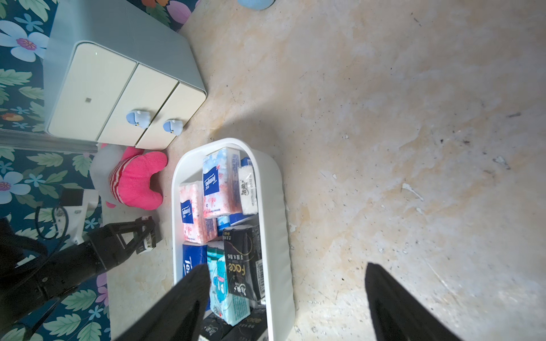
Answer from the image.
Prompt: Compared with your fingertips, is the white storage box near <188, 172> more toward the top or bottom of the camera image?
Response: The white storage box near <188, 172> is closer to the top edge than the fingertips.

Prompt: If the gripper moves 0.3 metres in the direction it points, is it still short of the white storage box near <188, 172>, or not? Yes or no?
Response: no

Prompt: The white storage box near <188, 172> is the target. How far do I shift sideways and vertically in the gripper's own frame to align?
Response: It's 13.6 centimetres left and 4.5 centimetres down in the gripper's frame.

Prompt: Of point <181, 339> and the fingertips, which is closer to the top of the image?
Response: The fingertips are nearer the top of the image than point <181, 339>.

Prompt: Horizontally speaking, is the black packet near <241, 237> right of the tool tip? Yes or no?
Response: no

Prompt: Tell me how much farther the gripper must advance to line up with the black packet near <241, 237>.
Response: Something like 7.7 centimetres.

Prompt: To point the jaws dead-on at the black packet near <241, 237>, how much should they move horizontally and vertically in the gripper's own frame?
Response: The in-plane displacement from the gripper axis to the black packet near <241, 237> amounts to 3.8 centimetres left and 5.4 centimetres down.

